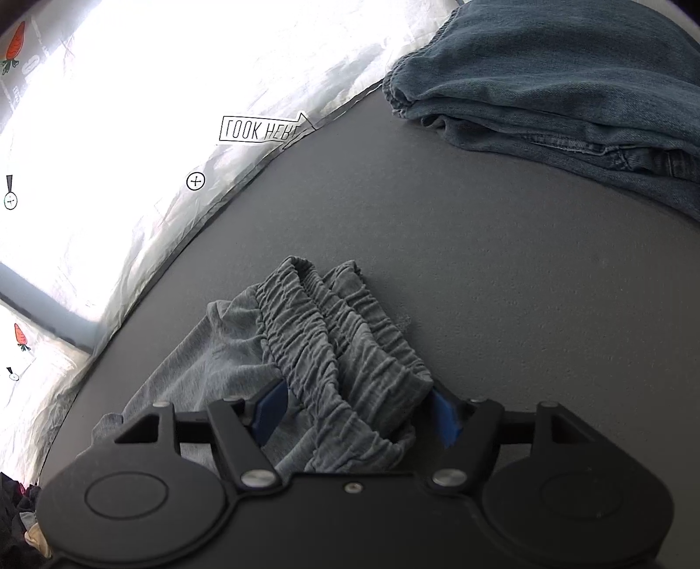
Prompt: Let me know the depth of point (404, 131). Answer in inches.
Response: 11.6 inches

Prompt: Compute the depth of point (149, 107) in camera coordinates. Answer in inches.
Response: 11.7 inches

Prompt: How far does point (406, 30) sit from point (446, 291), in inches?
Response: 16.9 inches

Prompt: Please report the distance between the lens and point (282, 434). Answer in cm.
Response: 15.7 centimeters

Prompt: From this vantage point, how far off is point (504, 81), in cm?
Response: 18.3 centimeters

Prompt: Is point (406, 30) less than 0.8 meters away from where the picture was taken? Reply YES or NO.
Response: YES

